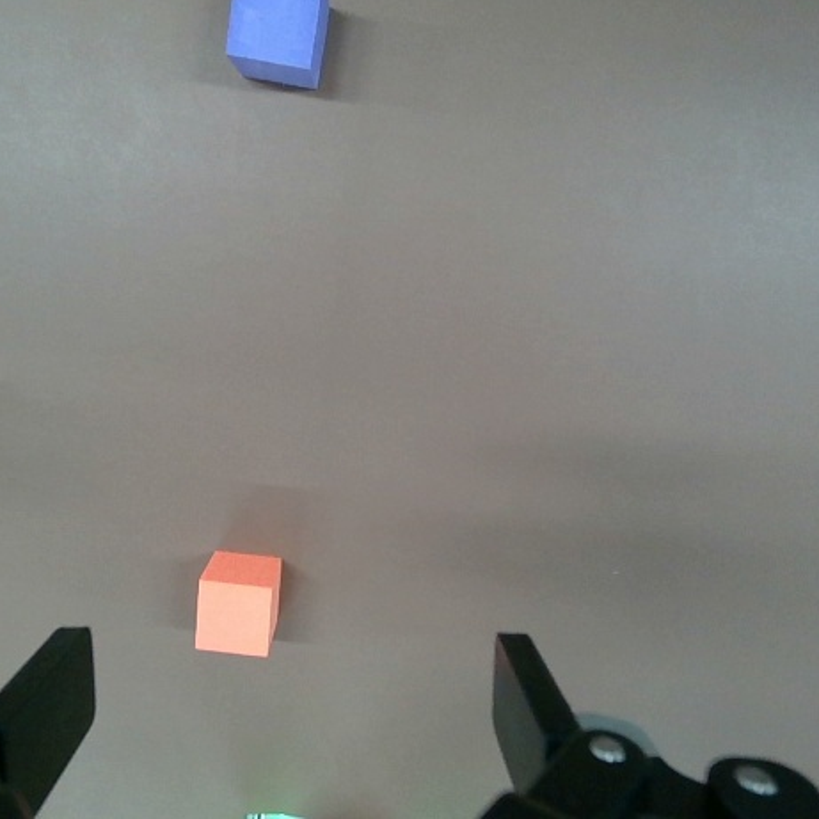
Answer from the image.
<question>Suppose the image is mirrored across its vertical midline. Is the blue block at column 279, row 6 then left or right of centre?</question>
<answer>right</answer>
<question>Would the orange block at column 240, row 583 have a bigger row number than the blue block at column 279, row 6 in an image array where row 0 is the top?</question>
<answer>yes</answer>
